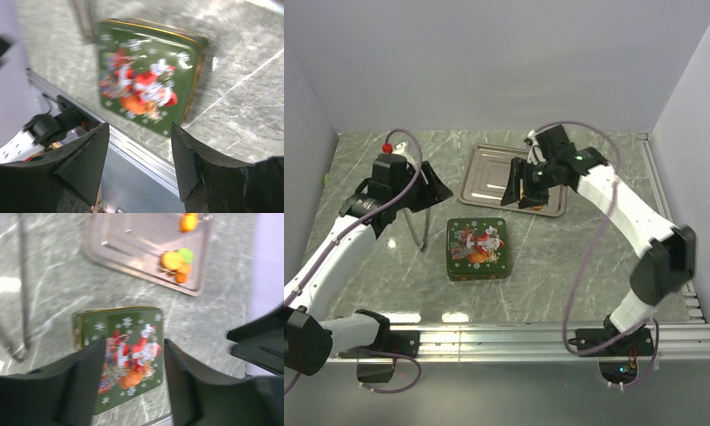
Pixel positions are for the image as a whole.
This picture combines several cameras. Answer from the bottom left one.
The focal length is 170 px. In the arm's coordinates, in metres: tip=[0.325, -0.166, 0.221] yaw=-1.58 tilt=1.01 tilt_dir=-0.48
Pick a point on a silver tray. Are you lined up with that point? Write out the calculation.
Silver tray: pixel (133, 244)
Where the gripper would land, going straight down: (85, 330)
Gap right in the image: about 0.120 m
Gap up in the image: about 0.177 m
Image right, in the arm's axes = (cos(yaw), sin(yaw)) = (cos(-1.58), sin(-1.58)) = (-0.009, -1.000)
Image up, in the arm's axes = (-sin(yaw), cos(yaw)) = (1.000, -0.009)
Move = gap right * image right + gap up * image up = 0.120 * (-0.009, -1.000) + 0.177 * (1.000, -0.009) = (0.176, -0.122) m
Target = tip + move = (0.325, -0.166) + (0.176, -0.122) = (0.501, -0.288) m
Distance to move = sqrt(0.176^2 + (-0.122)^2) = 0.214 m
Lined up (within 0.02 m)? 0.214 >= 0.02, so no
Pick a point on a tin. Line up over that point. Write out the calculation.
Tin: pixel (128, 319)
Where the gripper would land, going straight down: (85, 330)
Gap right in the image: about 0.077 m
Gap up in the image: about 0.015 m
Image right, in the arm's axes = (cos(yaw), sin(yaw)) = (cos(-1.58), sin(-1.58)) = (-0.009, -1.000)
Image up, in the arm's axes = (-sin(yaw), cos(yaw)) = (1.000, -0.009)
Move = gap right * image right + gap up * image up = 0.077 * (-0.009, -1.000) + 0.015 * (1.000, -0.009) = (0.014, -0.077) m
Target = tip + move = (0.325, -0.166) + (0.014, -0.077) = (0.339, -0.243) m
Distance to move = sqrt(0.014^2 + (-0.077)^2) = 0.078 m
Lined up before the move (within 0.02 m)? 0.078 >= 0.02, so no
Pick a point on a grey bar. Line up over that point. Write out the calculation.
Grey bar: pixel (22, 288)
Where the gripper would land, going straight down: (85, 330)
Gap right in the image: about -0.079 m
Gap up in the image: about 0.062 m
Image right, in the arm's axes = (cos(yaw), sin(yaw)) = (cos(-1.58), sin(-1.58)) = (-0.009, -1.000)
Image up, in the arm's axes = (-sin(yaw), cos(yaw)) = (1.000, -0.009)
Move = gap right * image right + gap up * image up = -0.079 * (-0.009, -1.000) + 0.062 * (1.000, -0.009) = (0.063, 0.078) m
Target = tip + move = (0.325, -0.166) + (0.063, 0.078) = (0.388, -0.088) m
Distance to move = sqrt(0.063^2 + 0.078^2) = 0.100 m
Lined up before the move (within 0.02 m)? 0.100 >= 0.02, so no
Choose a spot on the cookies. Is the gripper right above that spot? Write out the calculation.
Cookies: pixel (172, 260)
Where the gripper would land, going straight down: (85, 330)
Gap right in the image: about 0.218 m
Gap up in the image: about 0.156 m
Image right, in the arm's axes = (cos(yaw), sin(yaw)) = (cos(-1.58), sin(-1.58)) = (-0.009, -1.000)
Image up, in the arm's axes = (-sin(yaw), cos(yaw)) = (1.000, -0.009)
Move = gap right * image right + gap up * image up = 0.218 * (-0.009, -1.000) + 0.156 * (1.000, -0.009) = (0.154, -0.219) m
Target = tip + move = (0.325, -0.166) + (0.154, -0.219) = (0.479, -0.385) m
Distance to move = sqrt(0.154^2 + (-0.219)^2) = 0.268 m
Lined up (within 0.02 m)? 0.268 >= 0.02, so no
